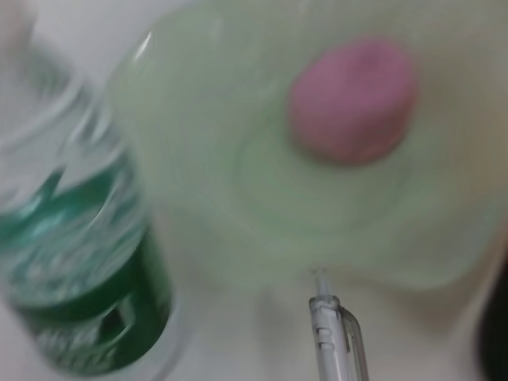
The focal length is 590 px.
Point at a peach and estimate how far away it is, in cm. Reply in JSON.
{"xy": [355, 100], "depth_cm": 28.1}
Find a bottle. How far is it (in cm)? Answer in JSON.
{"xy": [62, 229], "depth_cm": 16.9}
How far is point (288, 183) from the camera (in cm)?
29.2
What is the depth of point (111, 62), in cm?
37.9
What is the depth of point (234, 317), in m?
0.255
